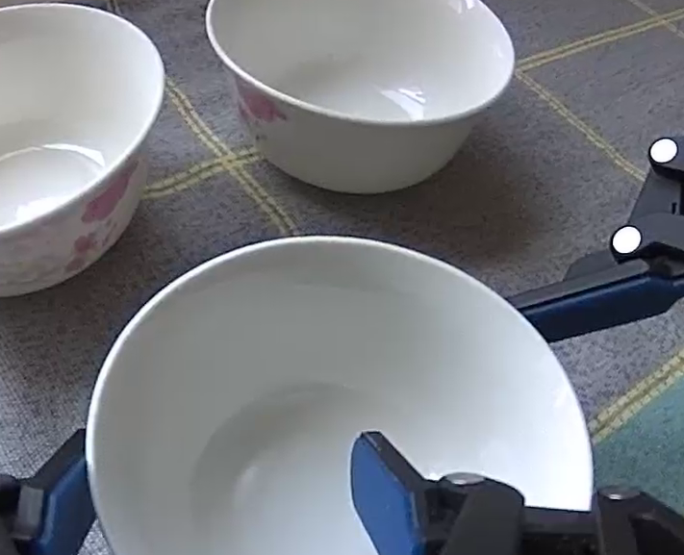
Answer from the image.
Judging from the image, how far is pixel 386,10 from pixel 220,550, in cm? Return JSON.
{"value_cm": 22.1}
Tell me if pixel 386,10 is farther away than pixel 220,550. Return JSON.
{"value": true}
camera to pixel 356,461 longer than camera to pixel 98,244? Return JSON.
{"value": false}
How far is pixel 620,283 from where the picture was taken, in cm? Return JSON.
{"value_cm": 16.2}
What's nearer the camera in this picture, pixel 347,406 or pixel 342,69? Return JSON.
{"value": "pixel 347,406"}
